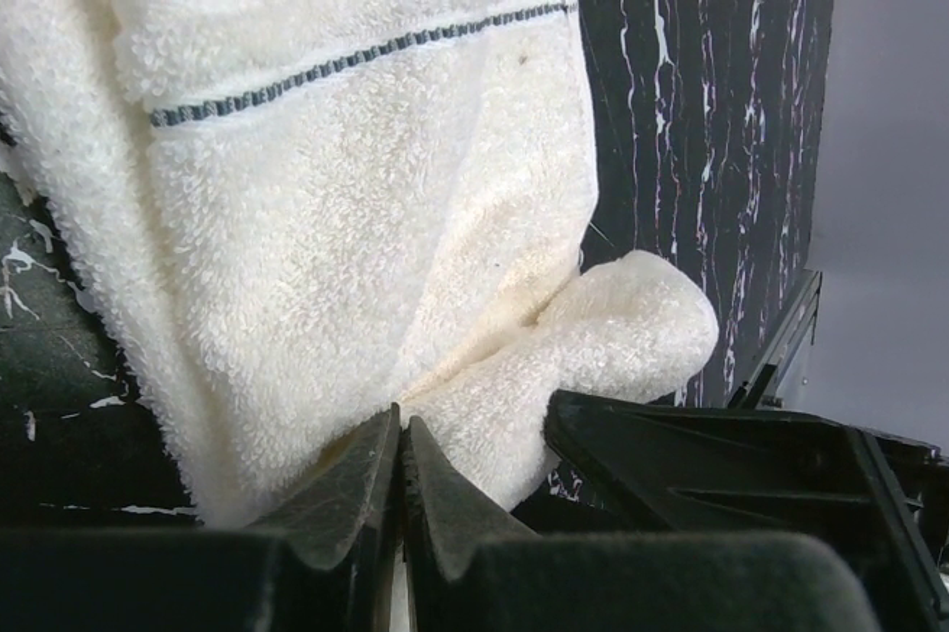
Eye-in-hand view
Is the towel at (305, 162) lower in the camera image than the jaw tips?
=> No.
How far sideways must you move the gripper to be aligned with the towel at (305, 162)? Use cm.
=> 1.6 centimetres left.
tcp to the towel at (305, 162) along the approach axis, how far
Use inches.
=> Something like 0.7 inches.
